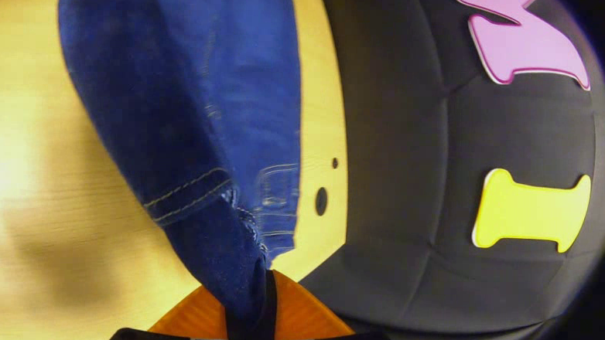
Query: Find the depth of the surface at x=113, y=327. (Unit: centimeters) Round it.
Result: 12
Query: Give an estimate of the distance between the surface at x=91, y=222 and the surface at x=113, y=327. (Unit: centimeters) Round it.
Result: 11
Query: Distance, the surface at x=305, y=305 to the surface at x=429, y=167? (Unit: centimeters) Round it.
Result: 41
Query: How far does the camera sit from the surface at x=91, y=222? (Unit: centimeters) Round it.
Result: 12
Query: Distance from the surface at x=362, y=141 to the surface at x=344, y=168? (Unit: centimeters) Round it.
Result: 8
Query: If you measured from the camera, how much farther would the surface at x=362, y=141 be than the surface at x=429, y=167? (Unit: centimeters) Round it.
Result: 8
